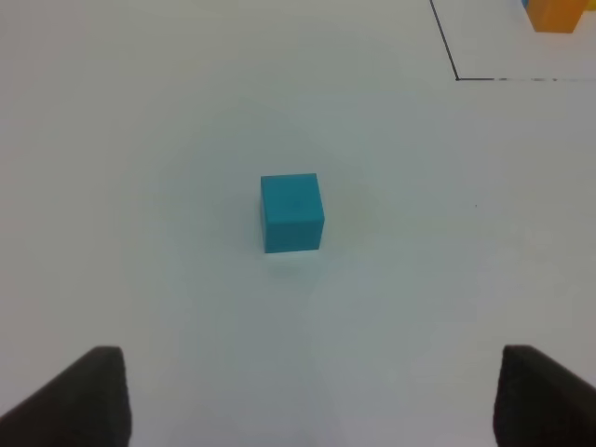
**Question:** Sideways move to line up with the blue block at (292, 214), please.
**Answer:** left: 9 millimeters

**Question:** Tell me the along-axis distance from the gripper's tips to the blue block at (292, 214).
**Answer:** 243 millimeters

